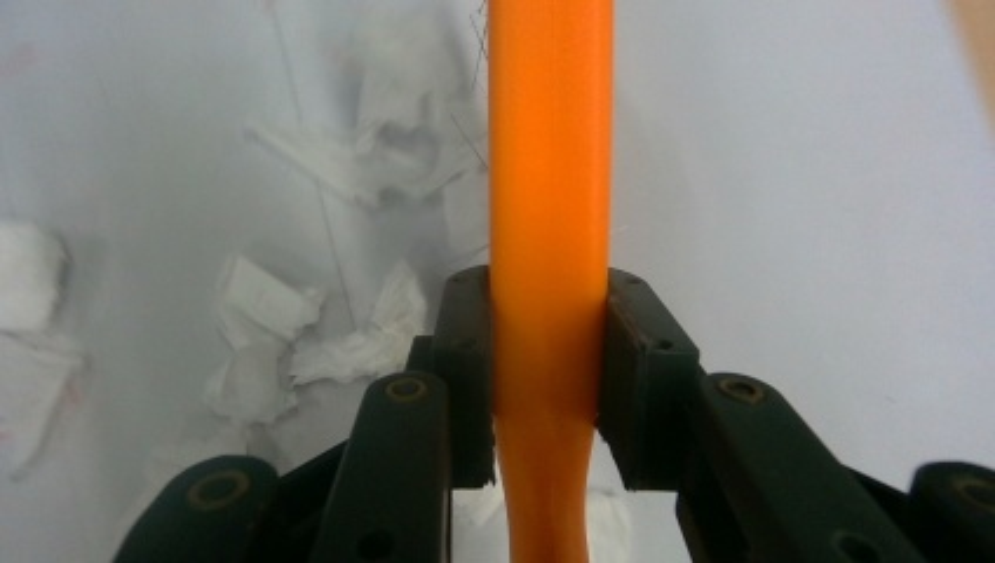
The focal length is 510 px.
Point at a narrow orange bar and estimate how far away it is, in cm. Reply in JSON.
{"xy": [550, 34], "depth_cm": 8.1}
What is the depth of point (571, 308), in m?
0.090
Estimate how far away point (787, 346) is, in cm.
20.1
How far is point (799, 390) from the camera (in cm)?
20.0
